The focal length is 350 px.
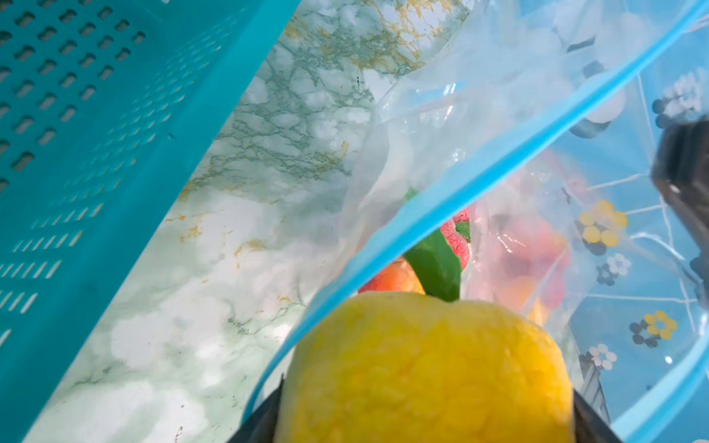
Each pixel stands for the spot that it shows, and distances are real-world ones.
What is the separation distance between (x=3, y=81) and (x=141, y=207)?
13.7cm

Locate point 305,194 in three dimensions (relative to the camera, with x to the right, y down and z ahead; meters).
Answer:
(-0.037, -0.022, 0.303)

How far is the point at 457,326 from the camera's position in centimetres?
7.5

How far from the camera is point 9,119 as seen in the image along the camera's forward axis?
0.208 meters

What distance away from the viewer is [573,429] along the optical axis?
7.3 cm

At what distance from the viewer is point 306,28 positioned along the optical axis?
1.096 feet

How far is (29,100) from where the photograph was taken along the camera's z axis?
0.214 metres

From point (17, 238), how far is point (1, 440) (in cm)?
11.4

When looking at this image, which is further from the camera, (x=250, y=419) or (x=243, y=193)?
(x=243, y=193)

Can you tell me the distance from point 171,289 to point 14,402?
123 mm

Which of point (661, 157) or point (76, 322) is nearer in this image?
point (661, 157)

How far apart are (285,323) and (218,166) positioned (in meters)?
0.115

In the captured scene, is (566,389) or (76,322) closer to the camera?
(566,389)

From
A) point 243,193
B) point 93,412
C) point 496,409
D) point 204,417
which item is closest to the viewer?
point 496,409

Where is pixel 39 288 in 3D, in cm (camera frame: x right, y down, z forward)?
(-9.8, 2.0, 13.4)

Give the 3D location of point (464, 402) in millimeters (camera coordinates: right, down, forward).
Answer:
(22, 33, 68)

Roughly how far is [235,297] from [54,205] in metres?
0.104

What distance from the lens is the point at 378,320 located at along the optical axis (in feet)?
0.253

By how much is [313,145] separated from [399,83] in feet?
0.489

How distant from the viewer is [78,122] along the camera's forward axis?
0.734 feet

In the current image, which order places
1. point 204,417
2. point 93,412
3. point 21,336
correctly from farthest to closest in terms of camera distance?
point 204,417
point 93,412
point 21,336

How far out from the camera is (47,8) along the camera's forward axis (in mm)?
224

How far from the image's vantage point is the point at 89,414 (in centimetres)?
20.7
